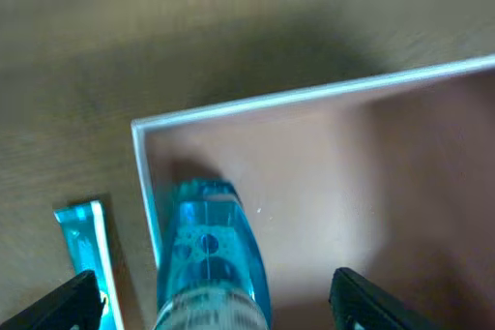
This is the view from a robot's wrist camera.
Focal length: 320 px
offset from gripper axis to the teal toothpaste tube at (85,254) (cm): left: 9.7, then down: 8.0
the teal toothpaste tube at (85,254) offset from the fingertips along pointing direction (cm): 10.8
